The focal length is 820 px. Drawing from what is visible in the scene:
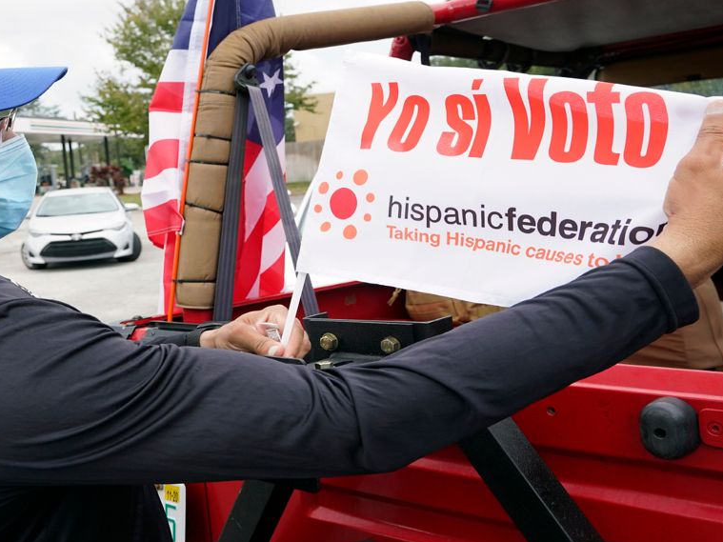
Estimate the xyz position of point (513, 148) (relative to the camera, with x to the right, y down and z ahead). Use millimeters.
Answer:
(281, -228, 1524)

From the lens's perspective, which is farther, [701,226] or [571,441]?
[571,441]

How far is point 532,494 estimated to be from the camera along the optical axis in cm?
143

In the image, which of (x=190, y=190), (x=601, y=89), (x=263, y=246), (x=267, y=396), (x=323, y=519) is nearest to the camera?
(x=267, y=396)

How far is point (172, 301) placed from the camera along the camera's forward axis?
8.86ft

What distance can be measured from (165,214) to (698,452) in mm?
2110

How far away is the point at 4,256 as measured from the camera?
18909mm

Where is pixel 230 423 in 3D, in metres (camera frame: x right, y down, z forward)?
(-0.19, 0.22, 1.18)

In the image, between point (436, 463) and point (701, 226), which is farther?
point (436, 463)

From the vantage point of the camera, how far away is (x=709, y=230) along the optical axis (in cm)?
126

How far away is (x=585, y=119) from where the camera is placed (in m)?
1.48

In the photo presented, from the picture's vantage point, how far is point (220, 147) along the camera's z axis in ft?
8.34

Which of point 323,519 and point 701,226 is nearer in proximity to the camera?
point 701,226

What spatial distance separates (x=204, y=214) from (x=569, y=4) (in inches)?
64.6

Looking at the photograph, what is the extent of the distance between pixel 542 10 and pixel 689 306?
90.1 inches

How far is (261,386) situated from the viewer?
3.94 feet

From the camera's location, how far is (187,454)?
1.18 meters

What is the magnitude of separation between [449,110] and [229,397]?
0.73 metres

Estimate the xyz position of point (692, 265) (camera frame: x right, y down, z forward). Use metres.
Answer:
(0.49, -0.01, 1.24)

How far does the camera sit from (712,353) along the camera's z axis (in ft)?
8.74

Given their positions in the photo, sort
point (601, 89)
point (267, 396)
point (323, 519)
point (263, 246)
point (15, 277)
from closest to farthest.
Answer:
1. point (267, 396)
2. point (601, 89)
3. point (323, 519)
4. point (263, 246)
5. point (15, 277)

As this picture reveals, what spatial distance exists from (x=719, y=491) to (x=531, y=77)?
805mm

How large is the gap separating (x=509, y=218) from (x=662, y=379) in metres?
0.41
